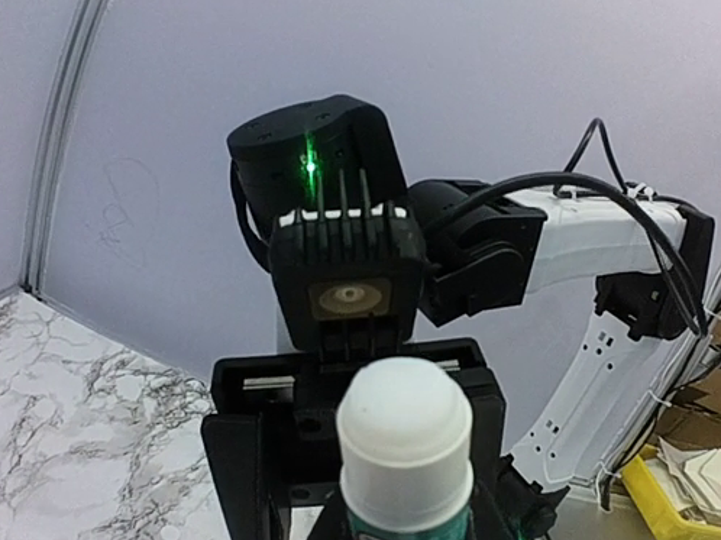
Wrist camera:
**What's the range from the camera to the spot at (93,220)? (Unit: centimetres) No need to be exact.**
It's about 68 cm away.

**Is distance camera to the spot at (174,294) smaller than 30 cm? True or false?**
false

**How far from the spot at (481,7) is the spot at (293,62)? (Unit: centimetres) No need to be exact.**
roughly 25 cm

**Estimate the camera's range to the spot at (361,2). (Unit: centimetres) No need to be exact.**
Maybe 55 cm.

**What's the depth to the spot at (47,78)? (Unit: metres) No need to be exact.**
The camera is 0.57 m from the spot at (47,78).

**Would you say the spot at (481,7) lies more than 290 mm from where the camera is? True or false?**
true

